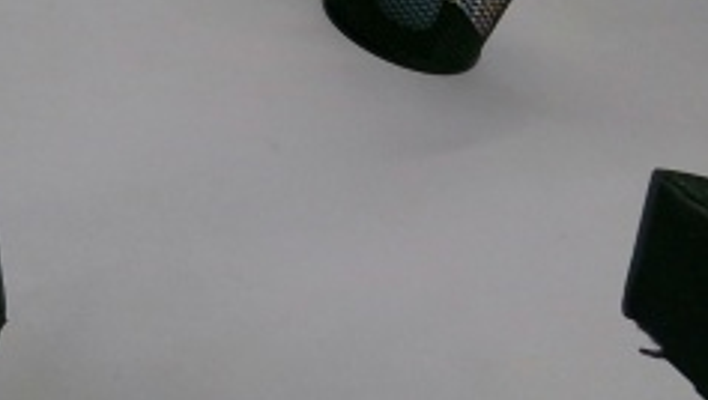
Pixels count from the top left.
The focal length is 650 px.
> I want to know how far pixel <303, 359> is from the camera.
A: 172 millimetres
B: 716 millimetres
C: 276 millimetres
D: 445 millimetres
A
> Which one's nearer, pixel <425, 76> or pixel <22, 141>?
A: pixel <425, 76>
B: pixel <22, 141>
B
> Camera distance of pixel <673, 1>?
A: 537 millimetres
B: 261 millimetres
A
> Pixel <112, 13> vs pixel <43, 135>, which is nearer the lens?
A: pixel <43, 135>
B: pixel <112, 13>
A
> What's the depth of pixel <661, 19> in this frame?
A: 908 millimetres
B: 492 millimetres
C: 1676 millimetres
B
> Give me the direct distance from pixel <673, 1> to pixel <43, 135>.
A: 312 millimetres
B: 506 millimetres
B
